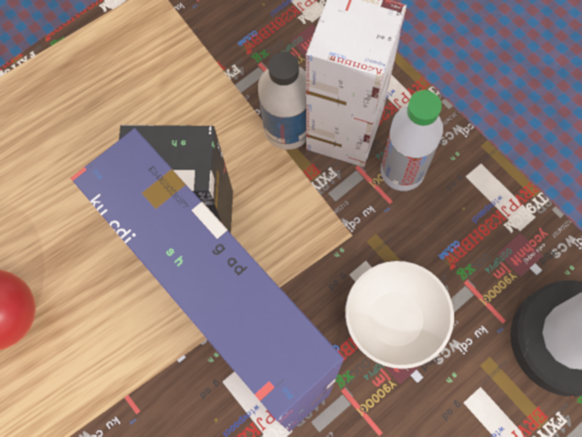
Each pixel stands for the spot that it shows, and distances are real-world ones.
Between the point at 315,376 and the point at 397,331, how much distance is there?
32.9 cm

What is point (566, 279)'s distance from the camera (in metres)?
0.749

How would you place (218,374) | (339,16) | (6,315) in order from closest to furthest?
(339,16) < (6,315) < (218,374)

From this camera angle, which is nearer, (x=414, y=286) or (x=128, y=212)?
(x=128, y=212)

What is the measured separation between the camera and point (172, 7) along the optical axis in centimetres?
86.5

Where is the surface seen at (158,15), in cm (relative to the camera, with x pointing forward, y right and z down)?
(86.2, -16.3, -25.0)

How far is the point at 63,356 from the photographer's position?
0.735m

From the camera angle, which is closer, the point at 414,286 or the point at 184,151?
the point at 184,151

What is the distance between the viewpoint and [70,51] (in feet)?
2.786

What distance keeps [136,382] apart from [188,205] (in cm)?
33.7

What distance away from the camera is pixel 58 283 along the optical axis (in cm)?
76.0

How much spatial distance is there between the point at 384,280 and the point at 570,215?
822mm

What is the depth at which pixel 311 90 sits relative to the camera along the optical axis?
26.24 inches

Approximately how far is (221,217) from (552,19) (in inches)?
45.95

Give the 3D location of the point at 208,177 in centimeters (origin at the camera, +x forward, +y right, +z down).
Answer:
(61.2, -7.2, -3.5)

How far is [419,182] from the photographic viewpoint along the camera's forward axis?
777 millimetres

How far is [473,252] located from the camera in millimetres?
760
